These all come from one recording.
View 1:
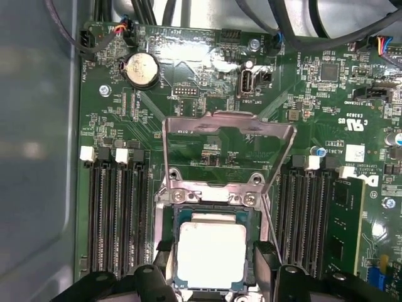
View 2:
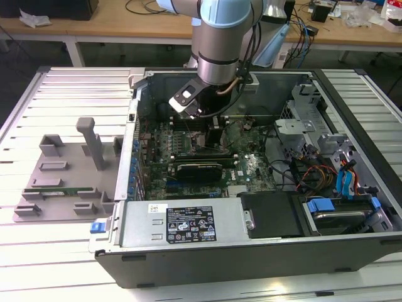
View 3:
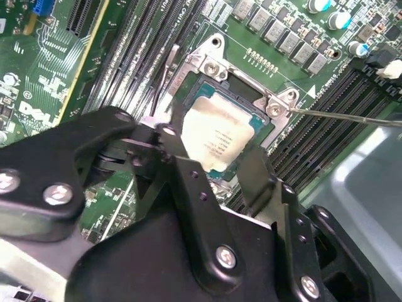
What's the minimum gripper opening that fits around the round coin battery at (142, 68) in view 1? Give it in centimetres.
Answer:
From the image, the width of the round coin battery at (142, 68) in view 1 is estimated at 2.4 cm.
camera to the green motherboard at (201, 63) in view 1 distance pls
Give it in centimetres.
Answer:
The depth at the green motherboard at (201, 63) in view 1 is 16.2 cm.
